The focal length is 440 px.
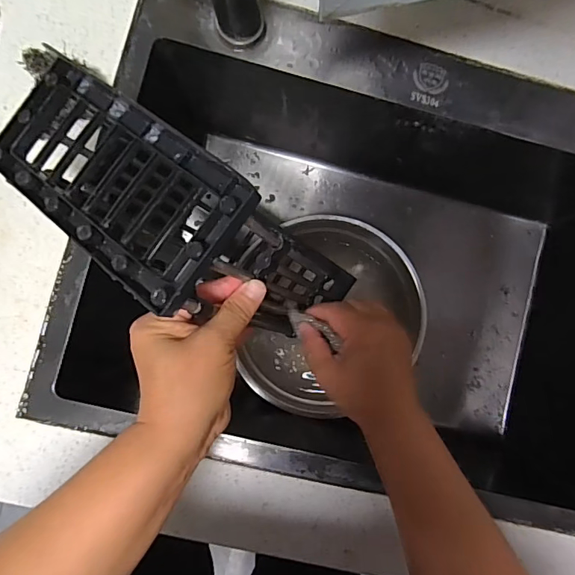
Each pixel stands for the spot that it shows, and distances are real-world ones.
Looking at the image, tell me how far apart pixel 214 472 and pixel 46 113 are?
0.318m

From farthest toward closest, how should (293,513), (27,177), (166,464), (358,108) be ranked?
1. (358,108)
2. (293,513)
3. (27,177)
4. (166,464)

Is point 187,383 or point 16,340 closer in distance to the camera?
point 187,383

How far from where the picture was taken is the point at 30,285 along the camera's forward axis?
1.375 ft

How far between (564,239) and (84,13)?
24.51 inches

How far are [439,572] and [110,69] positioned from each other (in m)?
0.501

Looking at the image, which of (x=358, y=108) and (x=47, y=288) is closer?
(x=47, y=288)

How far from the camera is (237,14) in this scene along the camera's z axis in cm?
40.6

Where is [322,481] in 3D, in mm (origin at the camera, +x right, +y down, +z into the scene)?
(36, 181, 415)

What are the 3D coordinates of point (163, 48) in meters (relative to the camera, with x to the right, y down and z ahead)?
(-0.119, -0.236, 0.451)

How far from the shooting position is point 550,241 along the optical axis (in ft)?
1.985

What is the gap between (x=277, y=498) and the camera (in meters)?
0.413

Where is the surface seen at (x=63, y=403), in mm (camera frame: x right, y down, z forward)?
(-194, 102, 417)

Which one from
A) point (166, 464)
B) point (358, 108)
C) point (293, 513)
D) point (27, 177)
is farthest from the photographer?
point (358, 108)

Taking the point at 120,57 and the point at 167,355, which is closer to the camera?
the point at 167,355

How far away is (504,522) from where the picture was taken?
0.413 metres

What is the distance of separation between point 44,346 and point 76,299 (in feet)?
0.158

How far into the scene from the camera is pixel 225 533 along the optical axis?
0.416 m

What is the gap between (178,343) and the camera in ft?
0.931

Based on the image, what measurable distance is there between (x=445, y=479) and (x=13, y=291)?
394mm

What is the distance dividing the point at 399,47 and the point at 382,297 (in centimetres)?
28.9

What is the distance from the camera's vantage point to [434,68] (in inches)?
17.42

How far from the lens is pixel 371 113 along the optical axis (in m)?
0.588
